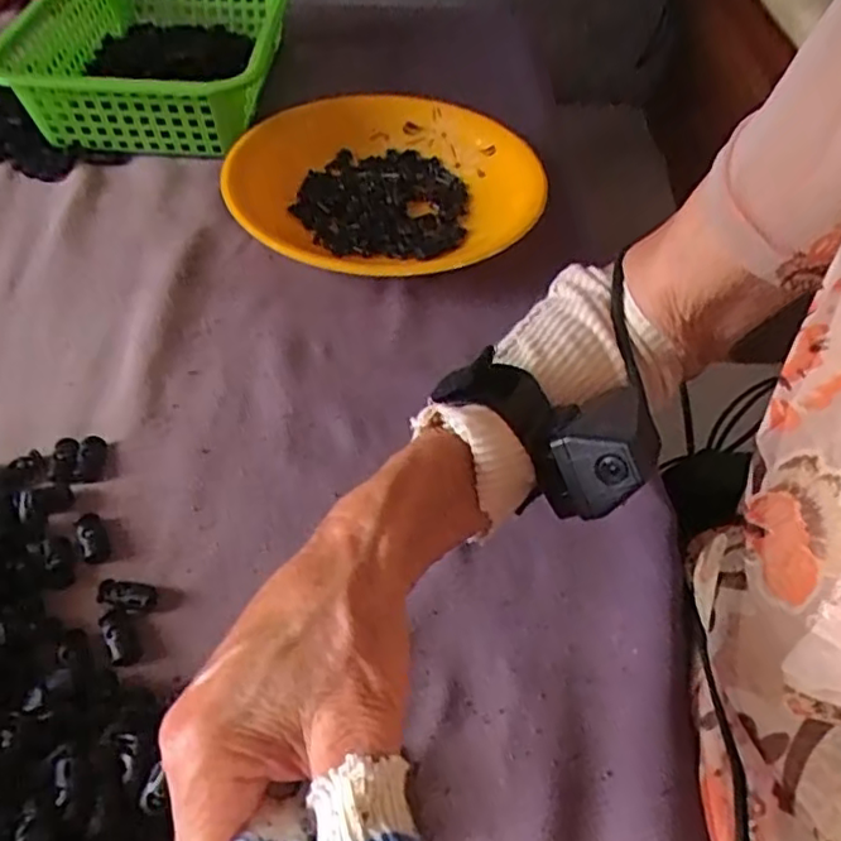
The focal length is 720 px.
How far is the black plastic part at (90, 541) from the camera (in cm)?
37.8
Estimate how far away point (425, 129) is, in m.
0.543
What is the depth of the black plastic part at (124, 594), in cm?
35.9
